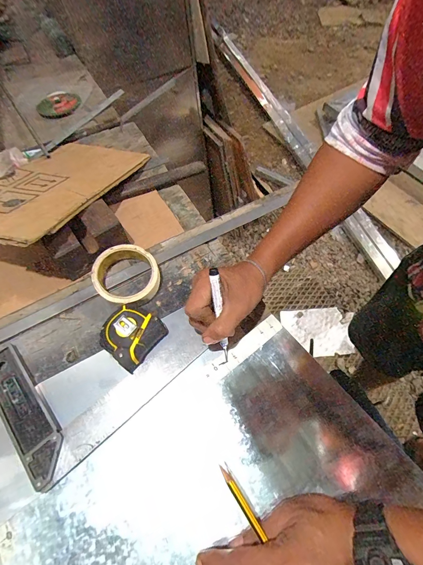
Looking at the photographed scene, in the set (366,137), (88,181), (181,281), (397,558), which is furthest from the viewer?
(88,181)

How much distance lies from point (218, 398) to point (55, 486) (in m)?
0.20

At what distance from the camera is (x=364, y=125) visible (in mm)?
336

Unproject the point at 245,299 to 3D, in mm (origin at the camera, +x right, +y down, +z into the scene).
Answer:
(40, 21, 348)

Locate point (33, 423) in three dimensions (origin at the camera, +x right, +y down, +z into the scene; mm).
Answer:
(-211, 168, 348)

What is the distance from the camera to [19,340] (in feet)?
1.35

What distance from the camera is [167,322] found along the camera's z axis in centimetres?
41.3

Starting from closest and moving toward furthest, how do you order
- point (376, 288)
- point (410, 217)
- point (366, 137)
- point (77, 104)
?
point (366, 137) < point (77, 104) < point (376, 288) < point (410, 217)

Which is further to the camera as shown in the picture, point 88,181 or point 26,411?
point 88,181

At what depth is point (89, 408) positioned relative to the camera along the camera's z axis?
0.36m

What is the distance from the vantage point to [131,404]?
361 millimetres

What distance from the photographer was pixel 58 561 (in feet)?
0.95

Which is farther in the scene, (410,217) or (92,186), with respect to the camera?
(410,217)

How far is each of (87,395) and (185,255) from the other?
0.24 meters

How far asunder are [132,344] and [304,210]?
11.08 inches

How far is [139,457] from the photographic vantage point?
0.34 m

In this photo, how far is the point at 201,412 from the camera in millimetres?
354

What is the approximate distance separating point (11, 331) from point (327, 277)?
4.126ft

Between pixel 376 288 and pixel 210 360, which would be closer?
pixel 210 360

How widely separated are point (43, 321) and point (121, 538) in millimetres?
285

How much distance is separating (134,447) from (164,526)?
8.3cm

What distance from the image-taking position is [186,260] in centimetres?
46.5

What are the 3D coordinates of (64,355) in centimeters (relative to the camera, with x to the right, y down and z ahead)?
(-20.2, 10.0, 40.2)
